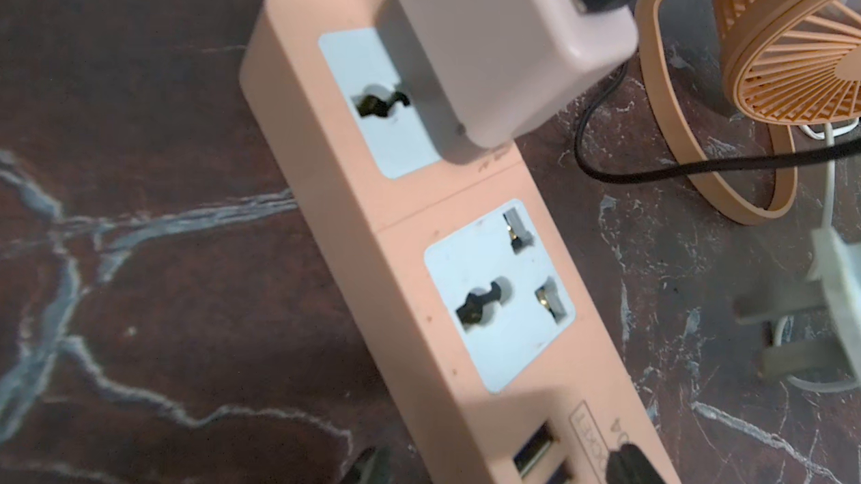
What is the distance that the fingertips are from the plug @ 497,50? 0.078 m
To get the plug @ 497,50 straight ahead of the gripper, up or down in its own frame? Up
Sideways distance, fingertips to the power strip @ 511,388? Right by 0.003 m
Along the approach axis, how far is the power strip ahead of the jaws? 0.013 m
